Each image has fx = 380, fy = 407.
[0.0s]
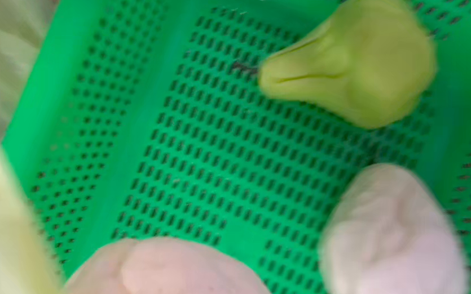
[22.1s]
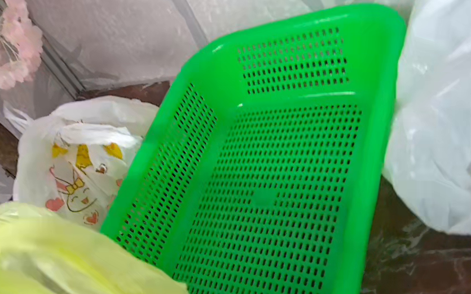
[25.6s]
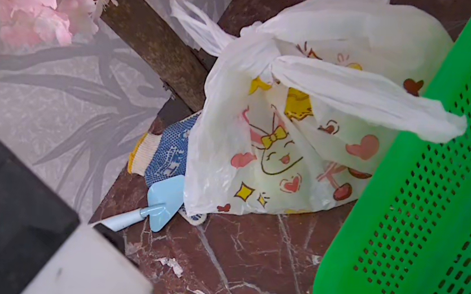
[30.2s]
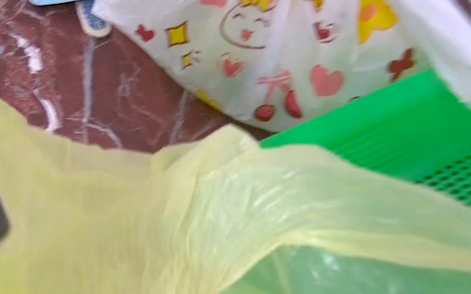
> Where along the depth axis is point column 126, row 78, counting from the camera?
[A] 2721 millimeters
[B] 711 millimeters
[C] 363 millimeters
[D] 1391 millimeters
[C]
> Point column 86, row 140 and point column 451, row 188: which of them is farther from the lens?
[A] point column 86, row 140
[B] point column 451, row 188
[B]
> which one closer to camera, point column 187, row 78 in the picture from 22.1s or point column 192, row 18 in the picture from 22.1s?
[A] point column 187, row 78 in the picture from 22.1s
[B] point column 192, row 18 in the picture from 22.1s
[A]
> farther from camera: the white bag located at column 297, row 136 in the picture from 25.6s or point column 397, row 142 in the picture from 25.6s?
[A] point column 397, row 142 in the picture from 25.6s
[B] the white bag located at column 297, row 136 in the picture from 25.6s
[B]
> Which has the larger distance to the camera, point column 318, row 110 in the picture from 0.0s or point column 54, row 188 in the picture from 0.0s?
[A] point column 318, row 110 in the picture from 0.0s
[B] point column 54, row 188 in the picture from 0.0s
[A]
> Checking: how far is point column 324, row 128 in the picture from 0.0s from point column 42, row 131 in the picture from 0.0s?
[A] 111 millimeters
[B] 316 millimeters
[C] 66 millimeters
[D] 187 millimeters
[D]
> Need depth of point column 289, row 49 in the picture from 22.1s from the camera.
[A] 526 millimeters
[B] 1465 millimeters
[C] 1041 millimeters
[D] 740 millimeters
[A]
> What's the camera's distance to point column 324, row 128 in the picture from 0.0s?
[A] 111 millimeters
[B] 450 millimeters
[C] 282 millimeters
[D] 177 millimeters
[C]
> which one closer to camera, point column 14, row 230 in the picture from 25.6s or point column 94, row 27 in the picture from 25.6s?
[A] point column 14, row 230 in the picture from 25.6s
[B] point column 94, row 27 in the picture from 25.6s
[A]
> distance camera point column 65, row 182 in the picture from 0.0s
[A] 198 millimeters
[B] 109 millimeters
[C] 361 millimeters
[A]
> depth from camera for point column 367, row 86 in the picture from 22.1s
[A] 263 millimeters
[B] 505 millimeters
[B]
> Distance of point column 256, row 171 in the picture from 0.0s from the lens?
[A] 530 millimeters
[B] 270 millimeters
[B]
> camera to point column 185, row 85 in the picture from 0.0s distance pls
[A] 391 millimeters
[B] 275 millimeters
[B]
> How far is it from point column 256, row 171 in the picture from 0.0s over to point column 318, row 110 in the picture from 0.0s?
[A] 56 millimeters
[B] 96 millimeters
[A]
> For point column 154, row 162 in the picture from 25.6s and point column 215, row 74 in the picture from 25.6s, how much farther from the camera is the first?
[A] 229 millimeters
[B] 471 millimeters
[A]
